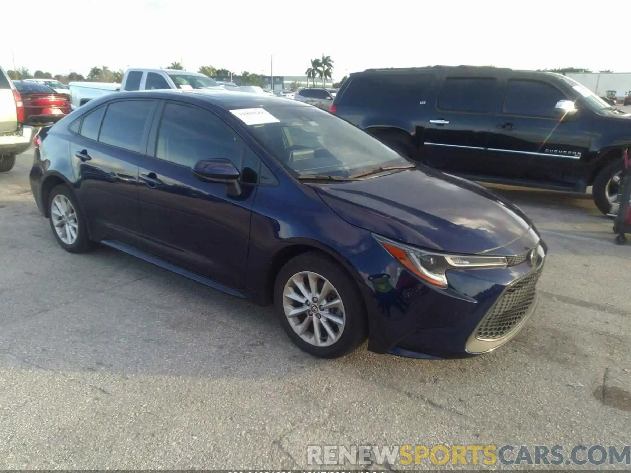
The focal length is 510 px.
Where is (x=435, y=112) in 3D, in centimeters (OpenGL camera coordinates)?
(188, 195, -804)

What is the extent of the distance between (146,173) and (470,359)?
2833 mm

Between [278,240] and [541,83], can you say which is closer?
[278,240]

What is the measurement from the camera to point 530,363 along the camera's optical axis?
3276 mm

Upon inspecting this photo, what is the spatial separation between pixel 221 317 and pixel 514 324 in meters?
2.06

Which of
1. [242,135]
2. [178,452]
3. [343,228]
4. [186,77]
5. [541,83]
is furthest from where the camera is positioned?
[186,77]

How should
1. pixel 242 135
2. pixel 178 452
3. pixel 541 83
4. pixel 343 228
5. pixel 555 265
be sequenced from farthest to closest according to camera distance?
pixel 541 83
pixel 555 265
pixel 242 135
pixel 343 228
pixel 178 452

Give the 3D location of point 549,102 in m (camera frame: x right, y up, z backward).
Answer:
(3.32, 1.90, -7.28)

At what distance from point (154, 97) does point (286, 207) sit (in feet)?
6.16

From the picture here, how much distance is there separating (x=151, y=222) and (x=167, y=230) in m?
0.22

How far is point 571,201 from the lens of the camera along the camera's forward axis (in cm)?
788

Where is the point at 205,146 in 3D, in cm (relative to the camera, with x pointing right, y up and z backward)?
(-83, 68, -385)

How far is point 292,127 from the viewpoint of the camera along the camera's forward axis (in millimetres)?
3976

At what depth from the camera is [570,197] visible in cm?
825

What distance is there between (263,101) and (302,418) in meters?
2.62

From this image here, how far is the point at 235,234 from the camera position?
11.7 feet

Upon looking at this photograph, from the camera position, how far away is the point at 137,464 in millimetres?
2403

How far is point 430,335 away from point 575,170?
527 cm

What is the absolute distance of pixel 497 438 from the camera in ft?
8.53

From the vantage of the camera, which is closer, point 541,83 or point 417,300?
point 417,300

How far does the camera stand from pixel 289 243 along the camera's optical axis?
3.25 metres

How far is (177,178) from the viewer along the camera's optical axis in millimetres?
3902

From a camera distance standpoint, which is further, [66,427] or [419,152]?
[419,152]
